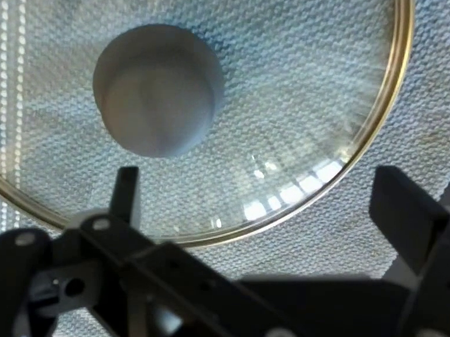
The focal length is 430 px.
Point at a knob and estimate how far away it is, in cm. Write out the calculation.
Location: (159, 93)
Edges: (157, 24), (157, 158)
Size in pixels = 158 - 24 = 134 px
True size ≈ 6.2 cm
Depth = focal length × true size / size in pixels = 430 × 6.2 / 134 = 19.9 cm
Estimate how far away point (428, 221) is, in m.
0.126
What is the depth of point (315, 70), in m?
0.239
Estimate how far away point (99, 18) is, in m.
0.221
